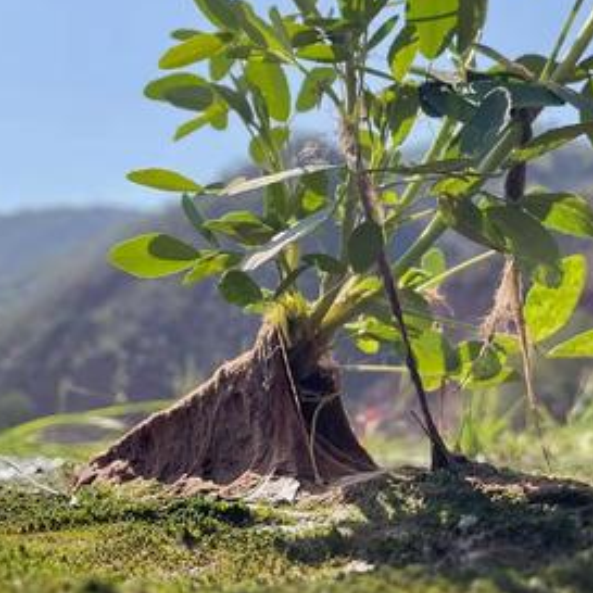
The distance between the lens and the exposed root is 37 cm.
